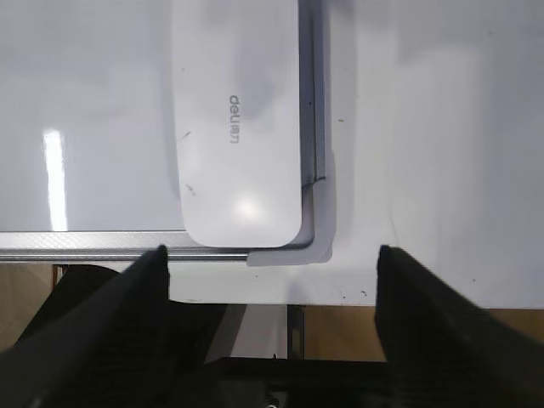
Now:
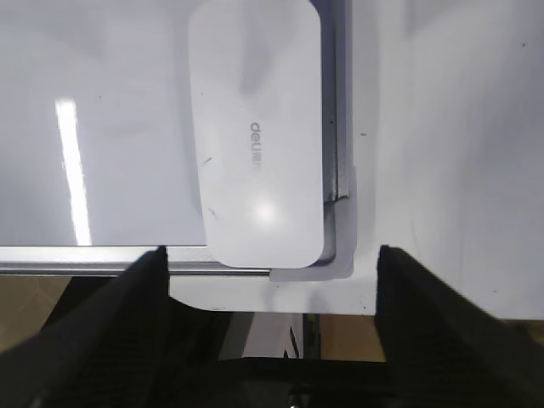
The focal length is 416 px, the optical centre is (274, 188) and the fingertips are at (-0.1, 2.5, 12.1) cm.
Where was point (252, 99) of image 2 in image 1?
[232, 74]
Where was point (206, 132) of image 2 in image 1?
[186, 105]
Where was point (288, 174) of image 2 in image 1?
[266, 147]
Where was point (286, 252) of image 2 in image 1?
[264, 228]
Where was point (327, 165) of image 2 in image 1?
[305, 146]
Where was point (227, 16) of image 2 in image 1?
out of view
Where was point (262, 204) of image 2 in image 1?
[239, 181]
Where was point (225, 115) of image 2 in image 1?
[205, 88]
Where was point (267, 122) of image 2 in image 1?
[247, 95]
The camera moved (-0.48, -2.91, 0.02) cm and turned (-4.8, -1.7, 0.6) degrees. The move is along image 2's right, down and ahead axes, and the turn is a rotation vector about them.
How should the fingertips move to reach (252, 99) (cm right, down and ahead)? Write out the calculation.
Same point in image 1: (232, 74)
Lens distortion: small
Corrected for the turn = (232, 74) rotated by (4.8, 1.7, -0.6) degrees = (242, 36)
Shift in y = 36 - 99 = -63 px
Pixels from centre = 36 - 188 = -152 px
Depth = (focal length × move down - pixels from centre × move ahead) / shift = (416 × (-2.91) - (-152) × 0.02) / (-63) = (-1210.56 - (-3.04)) / (-63) = -1207.52 / (-63) = 19.2 cm
Right of the camera = (x - centre x) × depth / focal length = (252 - 274) × 19.2 / 416 = -1.0 cm
Down from the camera = (y - centre y) × depth / focal length = (99 - 188) × 19.2 / 416 = -4.1 cm
Offset = (right, down, depth) - fingertips = (-1.0, -4.1, 19.2) - (-0.1, 2.5, 12.1) = (-0.9, -6.6, 7.1) cm
Between the fingers? no
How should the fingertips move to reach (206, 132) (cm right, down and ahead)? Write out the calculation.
Same point in image 1: (186, 105)
Lens distortion: small
Corrected for the turn = (186, 105) rotated by (4.8, 1.7, -0.6) degrees = (196, 70)
Shift in y = 70 - 132 = -62 px
Pixels from centre = 70 - 188 = -118 px
Depth = (focal length × move down - pixels from centre × move ahead) / shift = (416 × (-2.91) - (-118) × 0.02) / (-62) = (-1210.56 - (-2.36)) / (-62) = -1208.2 / (-62) = 19.5 cm
Right of the camera = (x - centre x) × depth / focal length = (206 - 274) × 19.5 / 416 = -3.2 cm
Down from the camera = (y - centre y) × depth / focal length = (132 - 188) × 19.5 / 416 = -2.6 cm
Offset = (right, down, depth) - fingertips = (-3.2, -2.6, 19.5) - (-0.1, 2.5, 12.1) = (-3.1, -5.1, 7.4) cm
Between the fingers? no
